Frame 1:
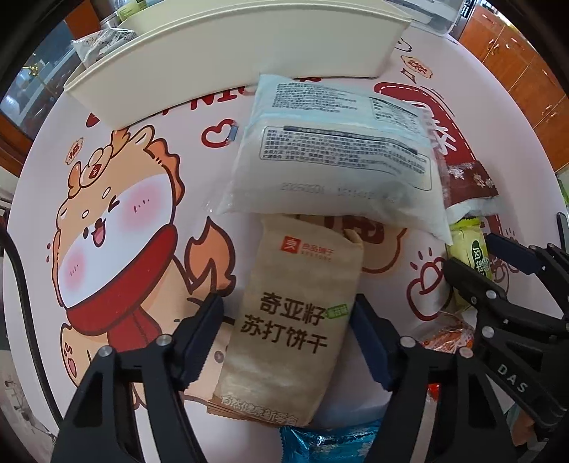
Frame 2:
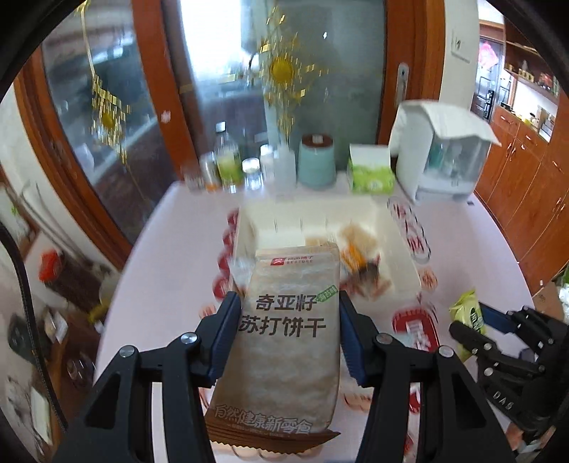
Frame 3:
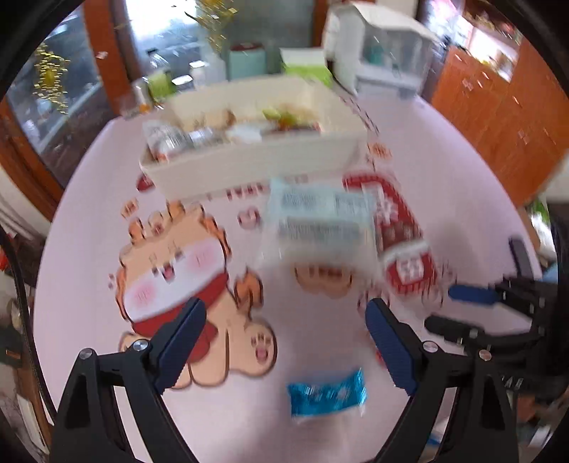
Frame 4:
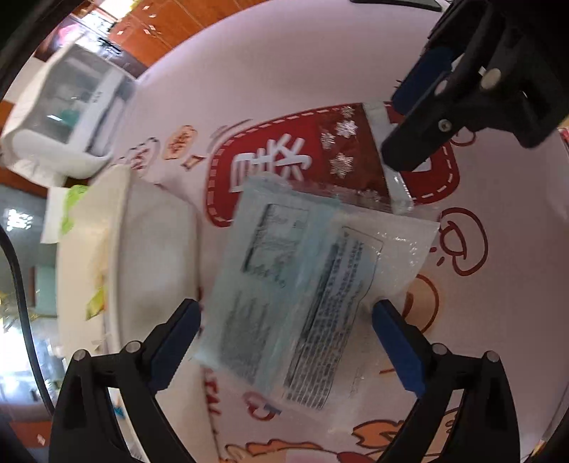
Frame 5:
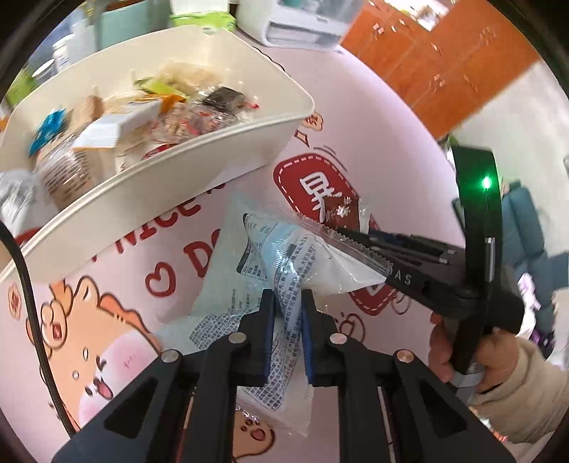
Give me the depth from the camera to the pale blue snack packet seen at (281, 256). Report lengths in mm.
Roughly 126 mm.
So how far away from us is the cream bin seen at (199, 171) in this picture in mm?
About 157 mm from the camera.
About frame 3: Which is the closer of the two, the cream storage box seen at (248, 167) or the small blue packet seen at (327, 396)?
The small blue packet.
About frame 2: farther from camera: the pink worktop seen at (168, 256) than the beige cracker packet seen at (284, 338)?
Yes
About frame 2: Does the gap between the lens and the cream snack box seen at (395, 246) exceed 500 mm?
No
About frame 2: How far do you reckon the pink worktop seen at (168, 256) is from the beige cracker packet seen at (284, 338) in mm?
494 mm or so.
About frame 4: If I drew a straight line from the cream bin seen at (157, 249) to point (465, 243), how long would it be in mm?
Around 208 mm.
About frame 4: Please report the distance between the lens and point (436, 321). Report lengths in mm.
The depth is 106 mm.
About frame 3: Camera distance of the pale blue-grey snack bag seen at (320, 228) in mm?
247 mm.
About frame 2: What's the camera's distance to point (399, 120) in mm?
Roughly 481 mm.
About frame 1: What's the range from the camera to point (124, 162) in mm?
It's roughly 148 mm from the lens.
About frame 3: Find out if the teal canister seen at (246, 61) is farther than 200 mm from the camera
Yes
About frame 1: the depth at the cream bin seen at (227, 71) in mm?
I'd estimate 140 mm.
